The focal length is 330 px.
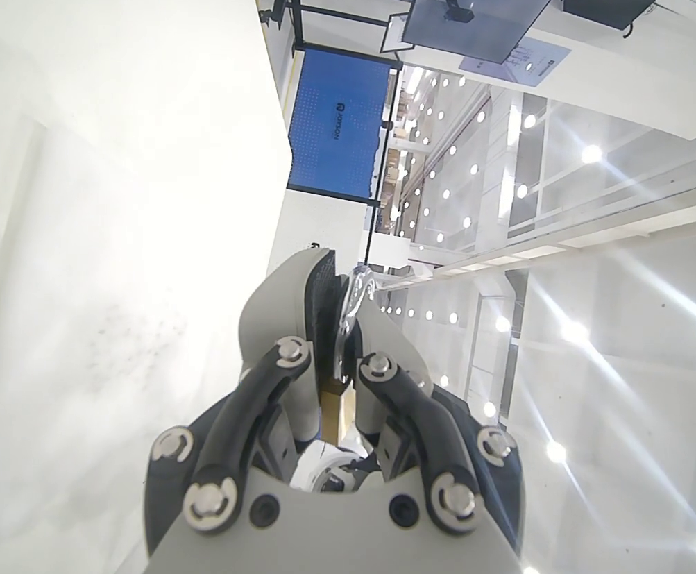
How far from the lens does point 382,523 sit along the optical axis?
0.059 metres

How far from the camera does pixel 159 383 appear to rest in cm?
30.7

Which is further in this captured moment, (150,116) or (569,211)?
(569,211)

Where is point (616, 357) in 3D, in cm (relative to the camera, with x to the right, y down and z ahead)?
(298.0, 78.6, 361.1)

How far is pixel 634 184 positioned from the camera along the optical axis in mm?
3613

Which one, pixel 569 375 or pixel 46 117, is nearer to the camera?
pixel 46 117

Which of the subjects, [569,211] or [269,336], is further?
[569,211]

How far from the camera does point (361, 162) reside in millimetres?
3530

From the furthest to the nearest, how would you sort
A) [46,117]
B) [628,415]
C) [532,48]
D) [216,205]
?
[628,415], [532,48], [216,205], [46,117]

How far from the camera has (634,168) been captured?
3.630 metres

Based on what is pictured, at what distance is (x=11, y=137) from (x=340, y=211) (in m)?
3.499

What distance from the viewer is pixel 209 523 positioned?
5.6cm

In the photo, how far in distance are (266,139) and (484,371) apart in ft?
17.986

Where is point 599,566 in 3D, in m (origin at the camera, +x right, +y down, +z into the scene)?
(2.674, 2.976, 3.299)

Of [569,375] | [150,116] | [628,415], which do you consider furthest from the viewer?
[569,375]

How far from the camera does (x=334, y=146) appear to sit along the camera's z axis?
137.96 inches

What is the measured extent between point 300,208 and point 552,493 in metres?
4.474

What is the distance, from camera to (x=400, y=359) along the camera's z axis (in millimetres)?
101

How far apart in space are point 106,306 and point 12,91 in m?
0.128

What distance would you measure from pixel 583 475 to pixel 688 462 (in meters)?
1.055

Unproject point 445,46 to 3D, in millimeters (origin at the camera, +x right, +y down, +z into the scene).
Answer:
(773, -1908, 2557)

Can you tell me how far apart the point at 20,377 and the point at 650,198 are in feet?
16.083

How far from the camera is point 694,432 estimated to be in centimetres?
289.1
